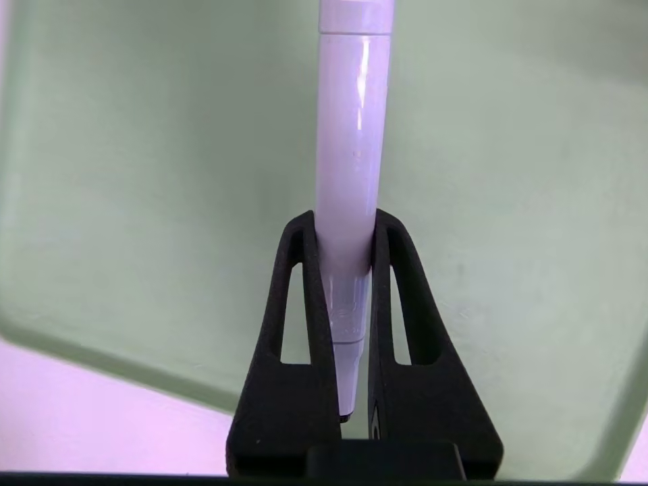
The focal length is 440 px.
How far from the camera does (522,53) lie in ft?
0.730

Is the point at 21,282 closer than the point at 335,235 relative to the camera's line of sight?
No

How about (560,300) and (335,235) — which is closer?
(335,235)

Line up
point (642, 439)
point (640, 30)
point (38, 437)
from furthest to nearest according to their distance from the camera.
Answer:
point (38, 437), point (642, 439), point (640, 30)

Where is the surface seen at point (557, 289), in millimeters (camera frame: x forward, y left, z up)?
(237, -123, -25)

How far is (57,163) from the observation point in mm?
246

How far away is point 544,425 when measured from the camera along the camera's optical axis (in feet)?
0.812

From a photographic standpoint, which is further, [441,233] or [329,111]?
[441,233]

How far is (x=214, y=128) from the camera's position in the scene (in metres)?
0.237

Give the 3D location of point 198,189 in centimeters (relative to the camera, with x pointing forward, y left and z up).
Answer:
(24.3, 7.1, 3.0)

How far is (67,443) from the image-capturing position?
271mm

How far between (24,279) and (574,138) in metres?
0.320

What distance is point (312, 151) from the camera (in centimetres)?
23.6

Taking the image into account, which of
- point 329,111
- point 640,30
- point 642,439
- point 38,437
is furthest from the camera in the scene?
point 38,437

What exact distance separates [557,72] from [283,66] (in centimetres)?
13.8

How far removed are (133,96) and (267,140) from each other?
0.262 ft

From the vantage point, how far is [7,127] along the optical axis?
0.245 m

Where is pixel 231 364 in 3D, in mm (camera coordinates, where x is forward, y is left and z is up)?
(256, 55, -72)

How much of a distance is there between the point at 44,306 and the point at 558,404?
30.5cm

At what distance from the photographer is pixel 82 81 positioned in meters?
0.238

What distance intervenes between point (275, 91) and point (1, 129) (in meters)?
0.165

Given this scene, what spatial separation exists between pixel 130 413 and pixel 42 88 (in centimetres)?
20.1

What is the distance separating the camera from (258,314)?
0.822 feet
